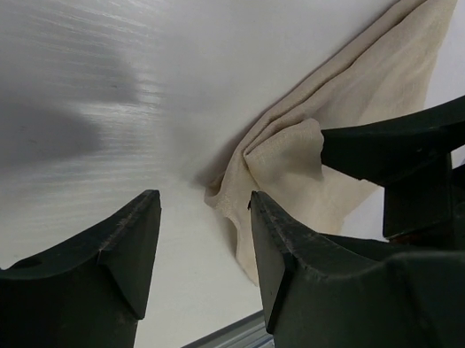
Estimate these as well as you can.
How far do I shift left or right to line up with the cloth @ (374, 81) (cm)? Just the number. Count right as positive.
+12.3
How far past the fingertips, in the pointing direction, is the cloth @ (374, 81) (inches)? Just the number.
4.9
